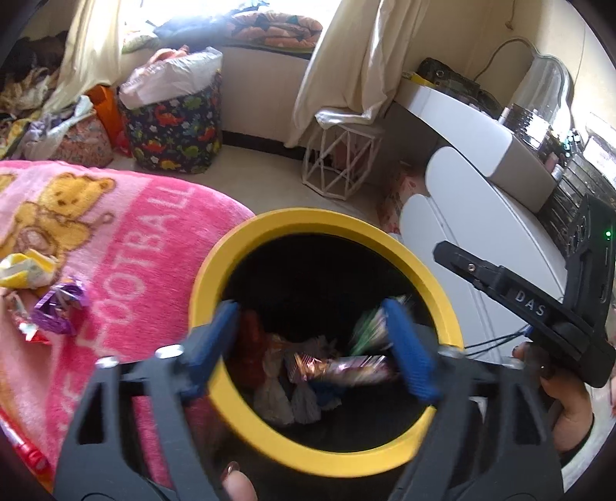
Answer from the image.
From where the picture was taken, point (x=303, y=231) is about 0.268 meters away.
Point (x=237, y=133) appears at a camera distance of 1.306 meters.
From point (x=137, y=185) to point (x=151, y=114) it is 0.829 meters.
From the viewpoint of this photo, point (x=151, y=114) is 0.752 meters away.
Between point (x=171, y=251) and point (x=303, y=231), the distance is 0.147 meters.
